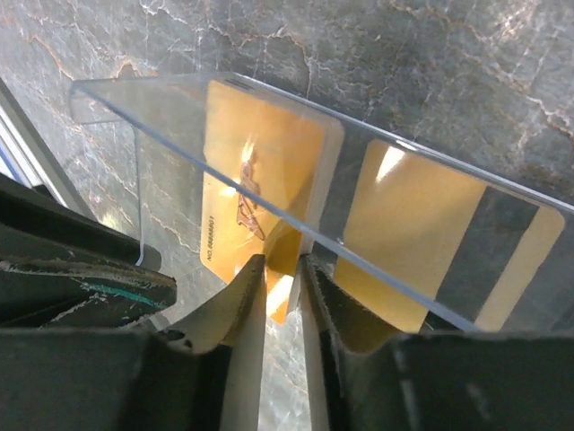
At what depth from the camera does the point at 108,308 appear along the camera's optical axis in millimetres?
142

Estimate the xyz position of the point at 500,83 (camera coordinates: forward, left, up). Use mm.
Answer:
(95, -53, 33)

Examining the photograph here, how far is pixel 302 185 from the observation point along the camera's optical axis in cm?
12.9

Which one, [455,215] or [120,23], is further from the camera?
[120,23]

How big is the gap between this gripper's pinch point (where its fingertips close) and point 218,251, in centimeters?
3.3

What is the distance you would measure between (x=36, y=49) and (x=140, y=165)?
0.134 metres

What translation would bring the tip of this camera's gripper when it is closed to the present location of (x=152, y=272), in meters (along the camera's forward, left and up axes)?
(0.001, 0.051, -0.004)

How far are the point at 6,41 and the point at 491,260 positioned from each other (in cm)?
36.9

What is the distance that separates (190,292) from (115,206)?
0.086m

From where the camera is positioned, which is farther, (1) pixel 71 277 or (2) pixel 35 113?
(2) pixel 35 113

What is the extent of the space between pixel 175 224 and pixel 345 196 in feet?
0.417

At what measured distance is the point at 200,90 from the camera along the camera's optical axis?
16.7cm

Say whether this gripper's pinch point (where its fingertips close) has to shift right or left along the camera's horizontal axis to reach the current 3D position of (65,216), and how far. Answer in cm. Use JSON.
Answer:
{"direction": "left", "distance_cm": 7.7}

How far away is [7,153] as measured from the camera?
1.284 ft

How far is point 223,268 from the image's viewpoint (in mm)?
168

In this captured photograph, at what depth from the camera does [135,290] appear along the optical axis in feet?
0.477

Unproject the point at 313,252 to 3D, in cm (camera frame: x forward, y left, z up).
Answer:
(14.2, -1.0, -1.4)

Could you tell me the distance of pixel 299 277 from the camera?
143 mm

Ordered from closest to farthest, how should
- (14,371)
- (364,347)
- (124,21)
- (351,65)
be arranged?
(14,371)
(364,347)
(351,65)
(124,21)

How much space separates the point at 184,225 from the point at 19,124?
25.1 centimetres

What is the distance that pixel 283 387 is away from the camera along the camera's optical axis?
0.666 feet

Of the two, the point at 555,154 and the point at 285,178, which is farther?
the point at 285,178

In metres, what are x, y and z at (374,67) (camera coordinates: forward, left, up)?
(0.115, -0.026, 0.044)

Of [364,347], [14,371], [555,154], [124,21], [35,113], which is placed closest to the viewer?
[14,371]

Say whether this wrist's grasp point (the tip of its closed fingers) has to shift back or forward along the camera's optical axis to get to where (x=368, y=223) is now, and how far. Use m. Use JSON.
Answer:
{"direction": "back", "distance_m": 0.026}

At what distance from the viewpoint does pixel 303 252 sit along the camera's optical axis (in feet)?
0.455

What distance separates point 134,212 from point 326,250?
15.8cm
